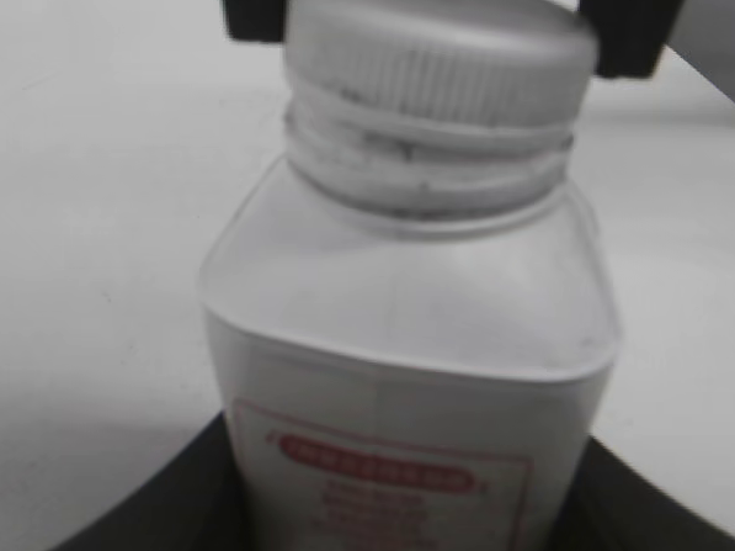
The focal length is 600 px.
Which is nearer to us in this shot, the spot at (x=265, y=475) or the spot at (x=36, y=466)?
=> the spot at (x=265, y=475)
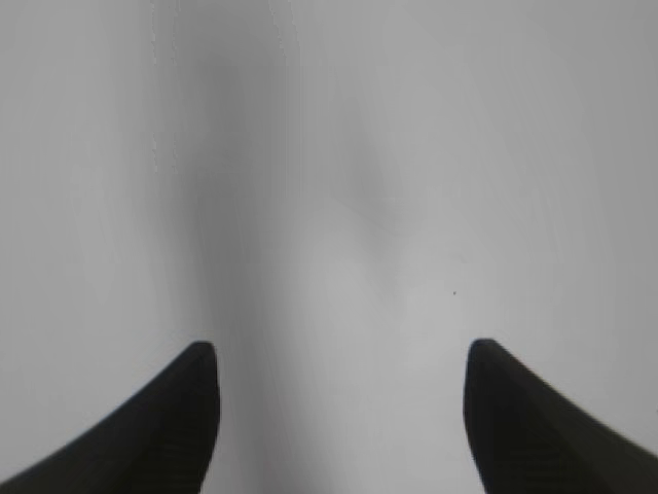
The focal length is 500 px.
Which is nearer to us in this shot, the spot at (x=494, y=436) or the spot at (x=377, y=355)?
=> the spot at (x=494, y=436)
